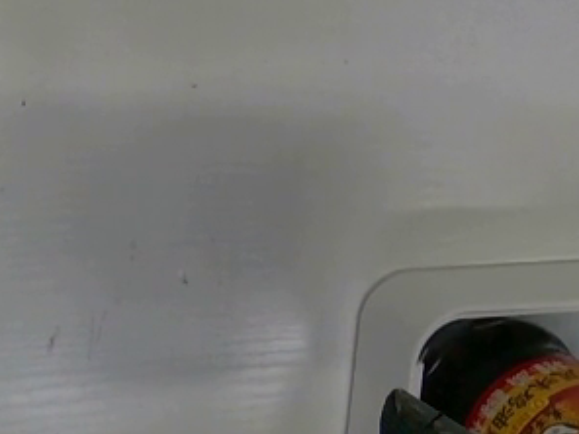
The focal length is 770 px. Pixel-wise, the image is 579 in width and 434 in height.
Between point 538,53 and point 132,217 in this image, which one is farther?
point 538,53

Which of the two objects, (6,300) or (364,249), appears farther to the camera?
(364,249)

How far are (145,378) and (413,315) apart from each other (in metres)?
0.096

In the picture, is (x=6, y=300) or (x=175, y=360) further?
(x=175, y=360)

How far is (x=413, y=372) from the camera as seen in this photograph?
26.0 centimetres

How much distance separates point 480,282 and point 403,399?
15.7 centimetres

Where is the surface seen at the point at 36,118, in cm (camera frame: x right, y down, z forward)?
(-7.8, -3.1, 23.4)

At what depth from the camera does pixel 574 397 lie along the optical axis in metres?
0.249

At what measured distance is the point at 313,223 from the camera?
0.908 ft

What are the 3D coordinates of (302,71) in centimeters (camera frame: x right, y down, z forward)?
(0.3, -4.7, 26.2)

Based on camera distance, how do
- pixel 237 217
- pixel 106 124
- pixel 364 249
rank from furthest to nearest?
1. pixel 364 249
2. pixel 237 217
3. pixel 106 124

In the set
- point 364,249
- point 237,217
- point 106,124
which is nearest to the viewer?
point 106,124

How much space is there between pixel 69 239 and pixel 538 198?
0.176m

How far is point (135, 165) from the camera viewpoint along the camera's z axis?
0.249 m

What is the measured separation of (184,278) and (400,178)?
3.33 inches

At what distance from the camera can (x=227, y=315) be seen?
273 millimetres

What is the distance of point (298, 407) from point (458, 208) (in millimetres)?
95

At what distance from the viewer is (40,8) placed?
0.228 metres

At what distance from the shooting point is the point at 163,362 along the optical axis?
268 mm

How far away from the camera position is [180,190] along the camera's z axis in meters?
0.256

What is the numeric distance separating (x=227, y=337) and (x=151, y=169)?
6.8cm

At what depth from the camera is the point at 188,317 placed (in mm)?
268

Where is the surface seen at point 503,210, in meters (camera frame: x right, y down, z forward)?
(0.079, -0.002, 0.303)
